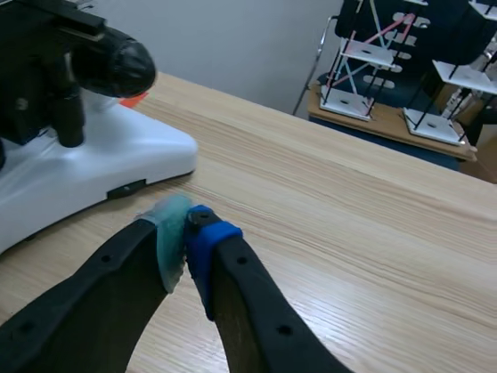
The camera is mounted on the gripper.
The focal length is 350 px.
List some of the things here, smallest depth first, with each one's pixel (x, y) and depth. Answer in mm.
1. black chair: [451, 31]; 988 mm
2. white tiered rack: [422, 124]; 1066 mm

